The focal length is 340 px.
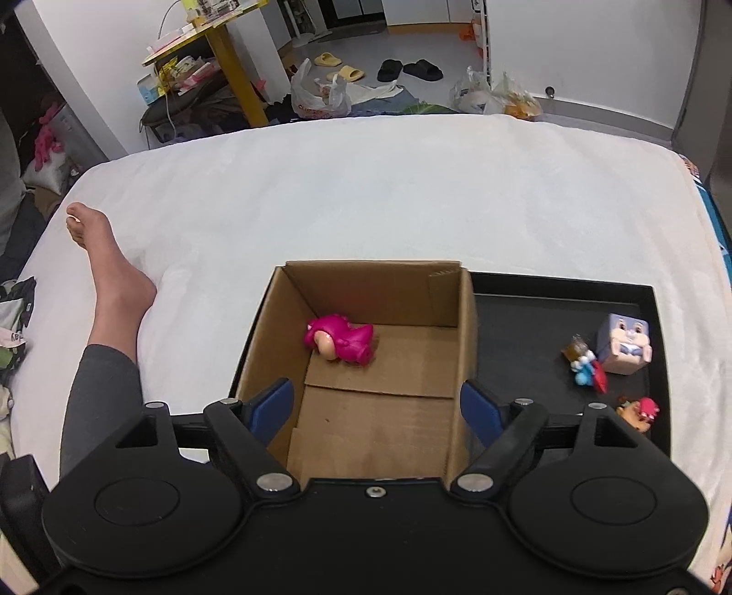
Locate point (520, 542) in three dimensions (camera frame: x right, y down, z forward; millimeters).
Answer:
(22, 37, 40)

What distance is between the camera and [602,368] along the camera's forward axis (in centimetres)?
25.1

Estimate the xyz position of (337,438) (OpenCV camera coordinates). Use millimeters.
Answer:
(-35, 121, 285)

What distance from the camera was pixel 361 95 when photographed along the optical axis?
1449 millimetres

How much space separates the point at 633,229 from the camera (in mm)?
341

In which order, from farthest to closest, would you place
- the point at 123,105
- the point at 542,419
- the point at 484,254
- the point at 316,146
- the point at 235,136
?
the point at 123,105, the point at 235,136, the point at 316,146, the point at 484,254, the point at 542,419

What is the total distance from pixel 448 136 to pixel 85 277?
796 millimetres

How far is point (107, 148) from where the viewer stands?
1.208 metres

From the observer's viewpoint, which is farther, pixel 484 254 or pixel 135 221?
pixel 135 221

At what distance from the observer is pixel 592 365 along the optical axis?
0.254 meters

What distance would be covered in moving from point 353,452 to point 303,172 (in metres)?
0.433

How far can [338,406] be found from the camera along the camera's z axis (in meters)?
0.300

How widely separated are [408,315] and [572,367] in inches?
6.29

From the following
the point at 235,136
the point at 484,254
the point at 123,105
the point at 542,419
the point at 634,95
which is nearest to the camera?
the point at 542,419

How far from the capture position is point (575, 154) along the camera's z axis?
1.383 feet

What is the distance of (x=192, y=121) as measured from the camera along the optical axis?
1.241 m

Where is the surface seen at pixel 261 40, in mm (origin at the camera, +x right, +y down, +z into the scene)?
(-602, -1359, 1313)

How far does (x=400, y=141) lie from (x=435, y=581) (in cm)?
55.9

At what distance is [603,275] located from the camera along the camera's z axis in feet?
1.064

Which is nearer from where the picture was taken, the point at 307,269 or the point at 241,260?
the point at 307,269

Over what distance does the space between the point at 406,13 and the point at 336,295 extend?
8.605 ft

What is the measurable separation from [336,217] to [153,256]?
0.354 meters

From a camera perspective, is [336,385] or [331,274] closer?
[331,274]
